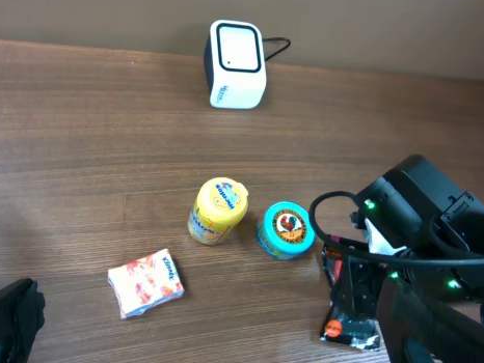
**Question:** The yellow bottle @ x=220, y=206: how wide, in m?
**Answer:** 0.051

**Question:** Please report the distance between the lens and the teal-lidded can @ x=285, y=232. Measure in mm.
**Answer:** 435

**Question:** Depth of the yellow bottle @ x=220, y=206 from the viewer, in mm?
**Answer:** 367

